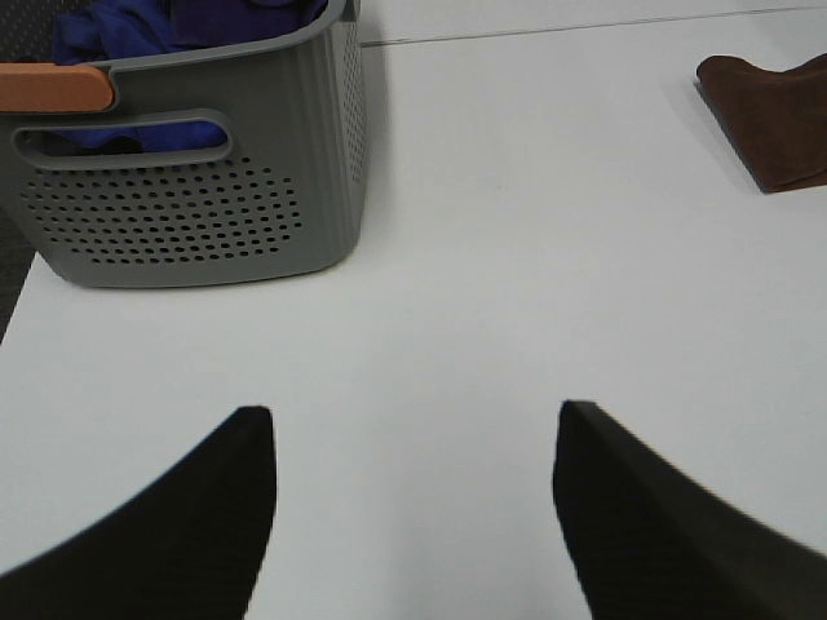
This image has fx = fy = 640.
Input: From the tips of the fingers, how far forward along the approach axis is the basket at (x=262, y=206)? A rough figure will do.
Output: 31 centimeters.
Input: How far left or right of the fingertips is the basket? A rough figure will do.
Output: Left: 9 centimeters.
